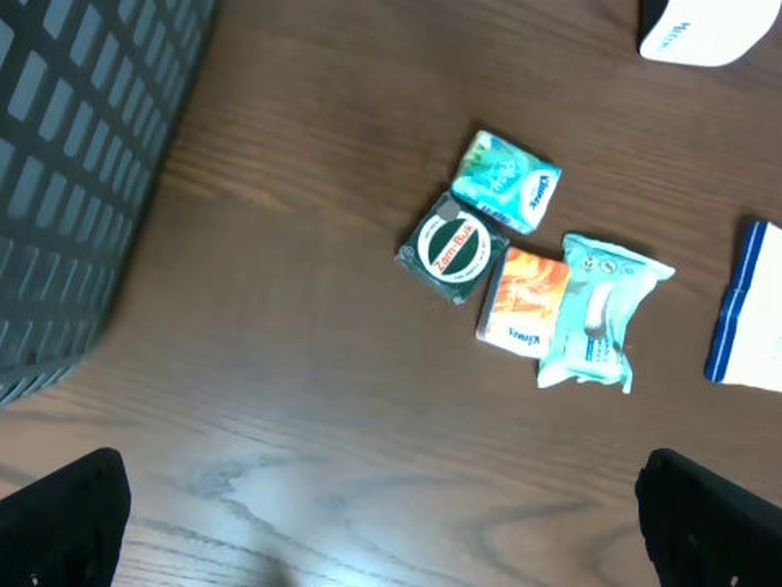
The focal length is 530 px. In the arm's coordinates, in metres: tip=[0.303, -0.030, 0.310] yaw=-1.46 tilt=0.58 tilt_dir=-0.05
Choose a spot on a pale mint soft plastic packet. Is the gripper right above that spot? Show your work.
Pale mint soft plastic packet: at (615, 276)
Spot straight below the gripper: (334, 382)
Offset right in the image ≈ 0.209 m
Offset up in the image ≈ 0.081 m
Image right, in the arm's axes = (cos(yaw), sin(yaw)) = (cos(-1.46), sin(-1.46)) = (0.111, -0.994)
Image up, in the arm's axes = (-sin(yaw), cos(yaw)) = (0.994, 0.111)
Move = offset right * image right + offset up * image up = 0.209 * (0.111, -0.994) + 0.081 * (0.994, 0.111) = (0.104, -0.199) m
Goal = tip + move = (0.303, -0.030) + (0.104, -0.199) = (0.407, -0.229) m
Length of the move = sqrt(0.104^2 + (-0.199)^2) = 0.225 m
Lined up (within 0.02 m)? 0.225 >= 0.02, so no
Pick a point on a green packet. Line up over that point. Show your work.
Green packet: at (452, 250)
Spot straight below the gripper: (334, 382)
Offset right in the image ≈ 0.086 m
Offset up in the image ≈ 0.100 m
Image right, in the arm's axes = (cos(yaw), sin(yaw)) = (cos(-1.46), sin(-1.46)) = (0.111, -0.994)
Image up, in the arm's axes = (-sin(yaw), cos(yaw)) = (0.994, 0.111)
Move = offset right * image right + offset up * image up = 0.086 * (0.111, -0.994) + 0.100 * (0.994, 0.111) = (0.109, -0.074) m
Goal = tip + move = (0.303, -0.030) + (0.109, -0.074) = (0.412, -0.104) m
Length of the move = sqrt(0.109^2 + (-0.074)^2) = 0.132 m
Lined up to begin with (within 0.02 m)? 0.132 >= 0.02, so no
